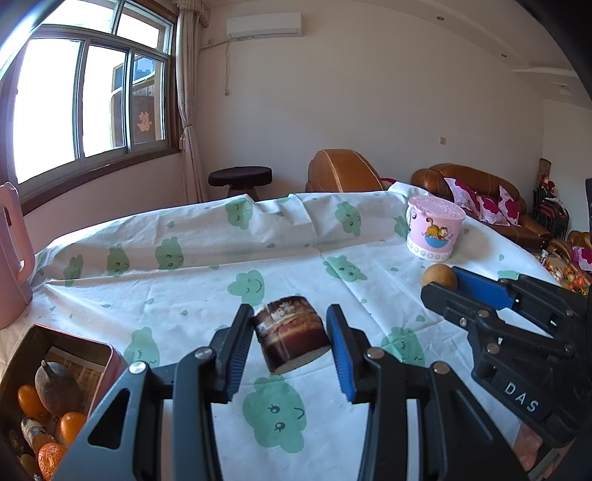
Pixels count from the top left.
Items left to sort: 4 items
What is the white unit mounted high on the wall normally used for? Cooling or heating the room
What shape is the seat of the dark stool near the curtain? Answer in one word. Round
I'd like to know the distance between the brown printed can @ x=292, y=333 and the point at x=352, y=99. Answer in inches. 100 in.
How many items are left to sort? 4 items
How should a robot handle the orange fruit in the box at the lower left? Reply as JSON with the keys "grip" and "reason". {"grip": "gentle", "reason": "squeezing too hard could bruise or burst the fruit"}
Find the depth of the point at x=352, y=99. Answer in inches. 75 in.
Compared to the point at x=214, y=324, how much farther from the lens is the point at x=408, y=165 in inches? 79 in.
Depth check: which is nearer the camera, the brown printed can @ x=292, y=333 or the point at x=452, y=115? The brown printed can @ x=292, y=333.
